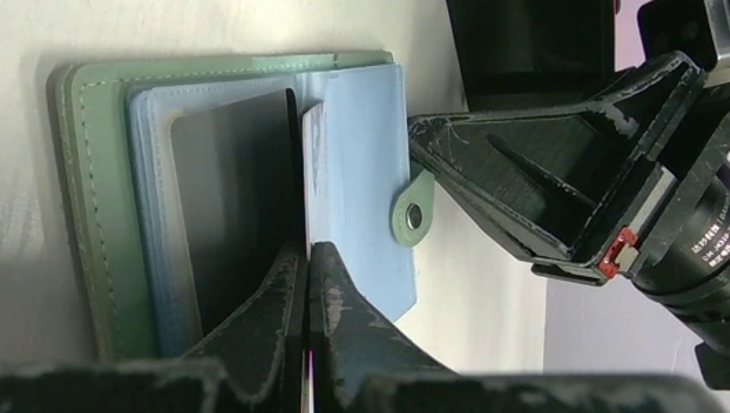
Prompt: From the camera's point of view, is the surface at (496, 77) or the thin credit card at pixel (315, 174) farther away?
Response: surface at (496, 77)

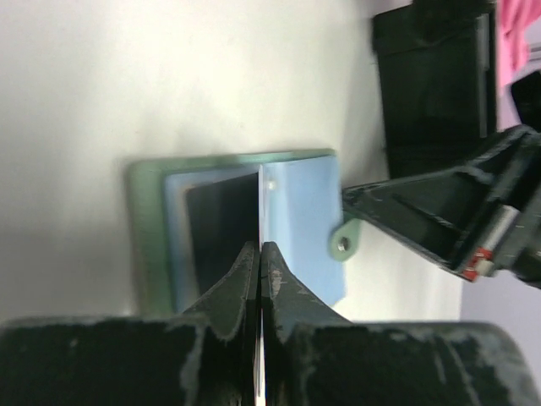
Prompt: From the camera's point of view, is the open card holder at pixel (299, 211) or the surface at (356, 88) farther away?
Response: surface at (356, 88)

